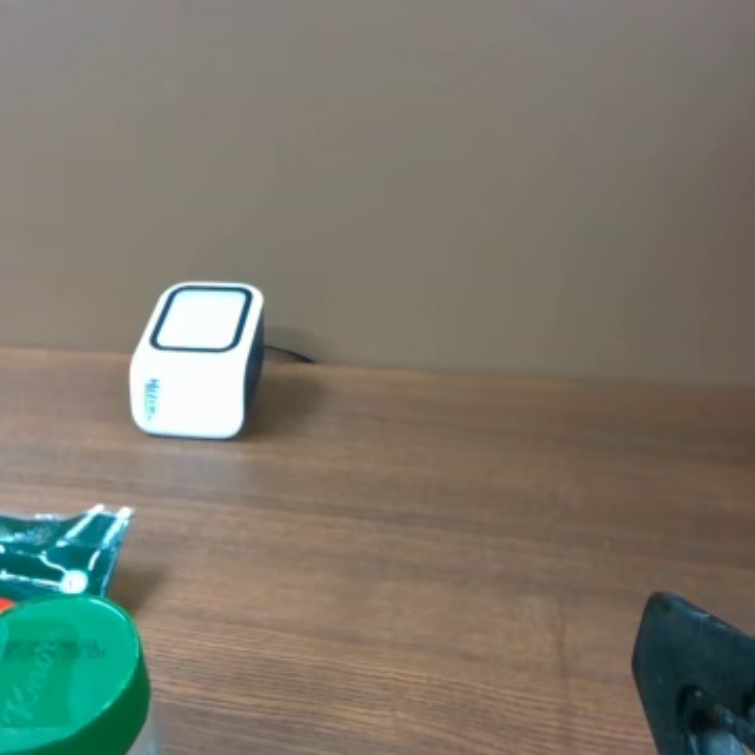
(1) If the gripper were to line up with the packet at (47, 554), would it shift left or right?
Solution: left
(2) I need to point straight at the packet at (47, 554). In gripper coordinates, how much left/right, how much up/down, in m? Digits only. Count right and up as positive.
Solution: (-0.142, -0.167)
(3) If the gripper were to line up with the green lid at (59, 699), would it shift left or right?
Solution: left
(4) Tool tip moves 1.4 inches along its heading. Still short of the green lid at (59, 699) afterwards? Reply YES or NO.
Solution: YES
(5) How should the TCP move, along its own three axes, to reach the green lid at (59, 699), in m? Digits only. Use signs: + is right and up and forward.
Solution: (-0.079, -0.112, 0.080)
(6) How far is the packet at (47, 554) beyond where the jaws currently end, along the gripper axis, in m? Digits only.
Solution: 0.219
